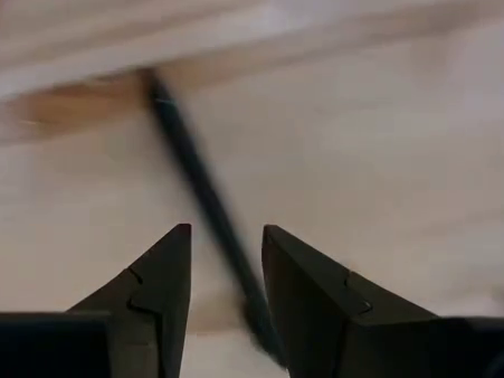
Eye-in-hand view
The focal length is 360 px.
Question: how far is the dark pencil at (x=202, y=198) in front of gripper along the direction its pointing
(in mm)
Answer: 28 mm along the approach axis.

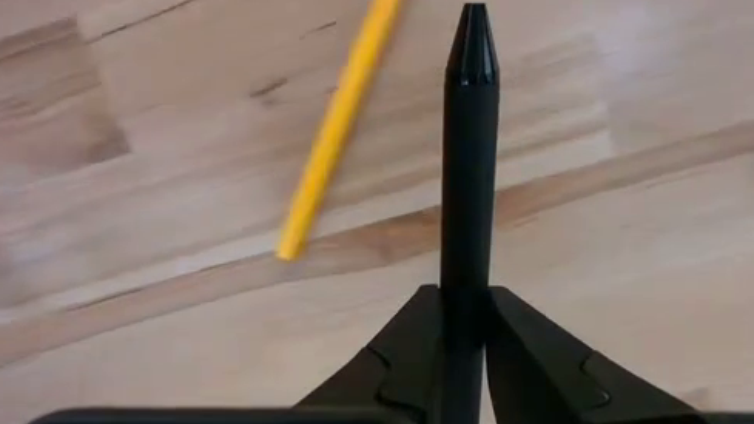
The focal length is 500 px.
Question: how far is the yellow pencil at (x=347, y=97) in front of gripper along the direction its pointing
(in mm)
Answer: 63 mm along the approach axis.

